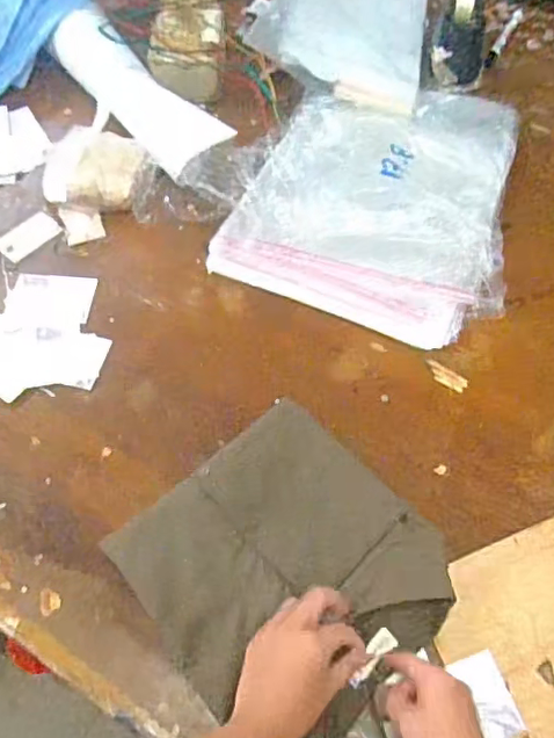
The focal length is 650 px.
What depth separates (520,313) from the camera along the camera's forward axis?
785mm

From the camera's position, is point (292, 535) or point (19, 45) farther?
point (19, 45)

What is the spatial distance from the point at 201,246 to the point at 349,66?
14.13 inches

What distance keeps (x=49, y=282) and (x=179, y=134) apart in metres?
0.267

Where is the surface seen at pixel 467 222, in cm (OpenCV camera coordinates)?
(24.0, -18.5, 80.8)

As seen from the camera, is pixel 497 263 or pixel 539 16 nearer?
pixel 497 263

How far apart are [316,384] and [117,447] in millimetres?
237

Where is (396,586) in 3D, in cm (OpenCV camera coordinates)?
(11.4, 20.6, 60.9)

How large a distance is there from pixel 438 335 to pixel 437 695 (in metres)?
0.401

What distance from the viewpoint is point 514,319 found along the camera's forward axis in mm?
771

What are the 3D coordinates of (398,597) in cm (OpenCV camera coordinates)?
(11.4, 21.4, 60.4)

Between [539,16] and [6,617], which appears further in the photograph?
[539,16]

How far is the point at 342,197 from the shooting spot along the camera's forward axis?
848 mm

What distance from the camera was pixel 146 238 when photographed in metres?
0.857

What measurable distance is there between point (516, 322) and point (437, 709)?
45.1 cm

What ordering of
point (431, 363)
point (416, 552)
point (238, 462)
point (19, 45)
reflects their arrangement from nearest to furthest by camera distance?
point (416, 552)
point (238, 462)
point (431, 363)
point (19, 45)

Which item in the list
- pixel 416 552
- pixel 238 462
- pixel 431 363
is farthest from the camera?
pixel 431 363

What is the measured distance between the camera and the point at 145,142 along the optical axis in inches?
35.31

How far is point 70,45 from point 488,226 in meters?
0.645

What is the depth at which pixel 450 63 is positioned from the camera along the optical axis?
0.931 meters

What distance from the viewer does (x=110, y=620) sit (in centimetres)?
62.1

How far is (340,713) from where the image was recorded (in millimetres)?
560

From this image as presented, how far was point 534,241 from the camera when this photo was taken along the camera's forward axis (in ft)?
2.760
